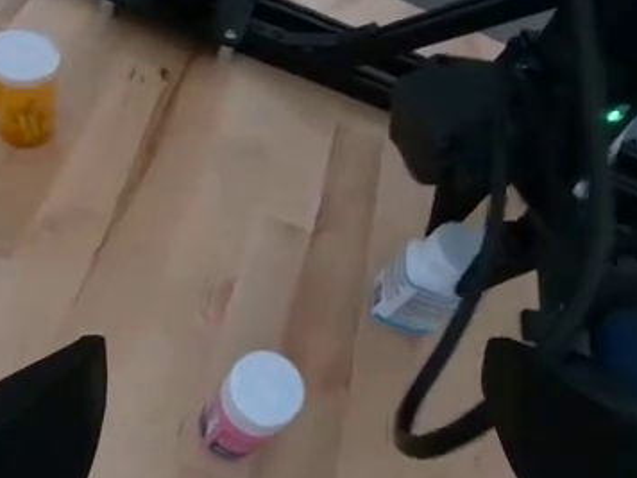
<question>Along the direction of approach, how far does the cap seen at (20, 52) lie ahead of the tips?
Options: 11.3 inches | 21.7 inches</question>
<answer>11.3 inches</answer>
<question>What is the distance between the camera and the bottle seen at (414, 289)?
Options: 10.1 inches | 14.7 inches | 21.2 inches</question>
<answer>14.7 inches</answer>
<question>If I want the fingers aimed exactly at the cap seen at (20, 52), how do I shift them without going forward?
Options: 6.1 inches right, 2.3 inches up | 6.1 inches right, 2.3 inches down | 6.1 inches left, 2.3 inches down | 6.1 inches left, 2.3 inches up</question>
<answer>6.1 inches left, 2.3 inches up</answer>
<question>Camera view: the bottle seen at (414, 289) left or right of the gripper?
Options: left | right</question>
<answer>right</answer>
